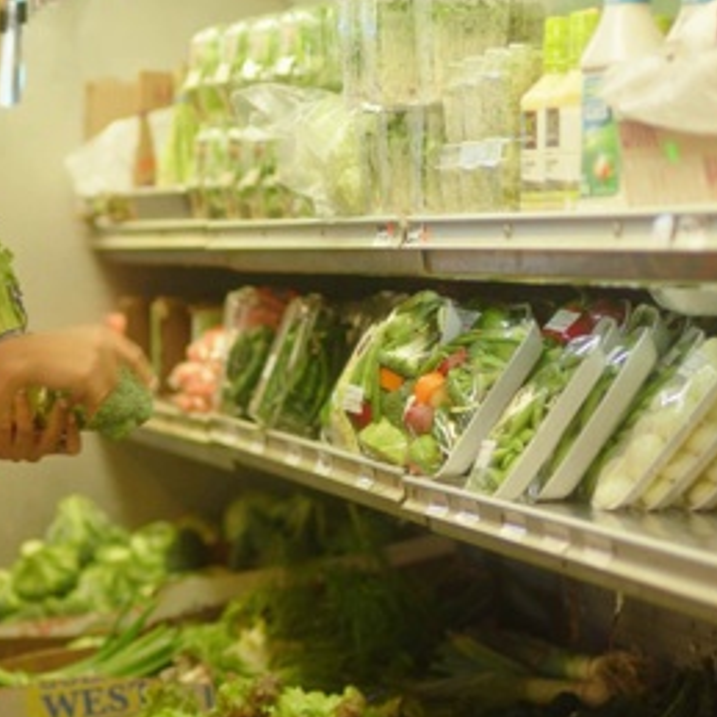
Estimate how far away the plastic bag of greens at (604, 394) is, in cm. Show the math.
Edge pixels: (660, 310), (550, 501)
Actual span ≈ 33.2 cm
Span in the image = √((660 − 550)² + (501 − 310)²) = 220 px
Focal length ≈ 2310 px
Depth = focal length × actual span ÷ span in the image = 2310 × 33.2 ÷ 220 = 348.6 cm
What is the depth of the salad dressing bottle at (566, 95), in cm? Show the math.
Edge pixels: (566, 14), (553, 207)
Actual span ≈ 28.3 cm
Span in the image = √((566 − 553)² + (207 − 14)²) = 193 px
Depth = focal length × actual span ÷ span in the image = 2310 × 28.3 ÷ 193 = 338.7 cm
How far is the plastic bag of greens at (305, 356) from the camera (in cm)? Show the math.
Edge pixels: (321, 295), (273, 429)
Actual span ≈ 29.9 cm
Span in the image = √((321 − 273)² + (429 − 295)²) = 142 px
Depth = focal length × actual span ÷ span in the image = 2310 × 29.9 ÷ 142 = 486.4 cm
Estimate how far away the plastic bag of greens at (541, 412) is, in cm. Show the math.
Edge pixels: (593, 309), (493, 496)
Actual span ≈ 33.2 cm
Span in the image = √((593 − 493)² + (496 − 309)²) = 212 px
Depth = focal length × actual span ÷ span in the image = 2310 × 33.2 ÷ 212 = 361.8 cm
